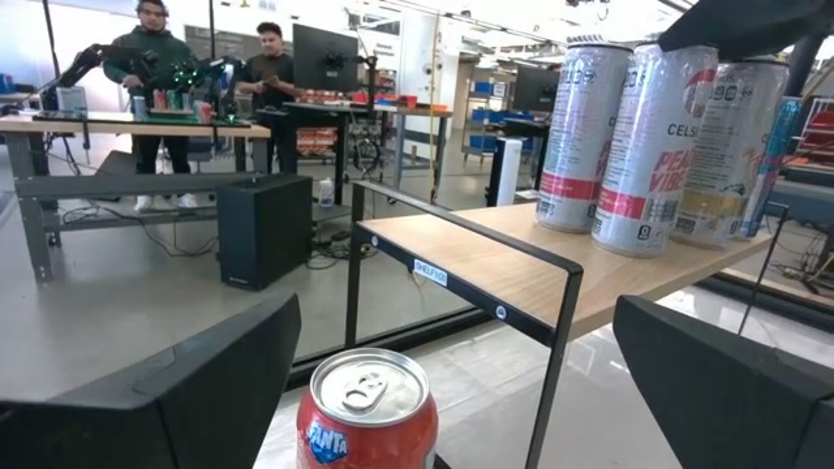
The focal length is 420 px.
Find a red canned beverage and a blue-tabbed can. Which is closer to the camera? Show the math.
Red canned beverage: at (366, 424), depth ≈ 17.0 cm
Blue-tabbed can: at (789, 110), depth ≈ 38.8 cm
Depths: 17.0 < 38.8
Answer: red canned beverage
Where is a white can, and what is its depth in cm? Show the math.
Pixel: (667, 90)
Endpoints: (631, 254), (677, 51)
Span in pixels = √((677 - 631)² + (254 - 51)²) = 208 px
Physical span ≈ 15.0 cm
Depth = focal length · physical span / span in pixels = 420 · 15.0 / 208 = 30.3 cm
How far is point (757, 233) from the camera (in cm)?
44.8
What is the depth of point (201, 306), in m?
2.111
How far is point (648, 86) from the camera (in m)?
0.308
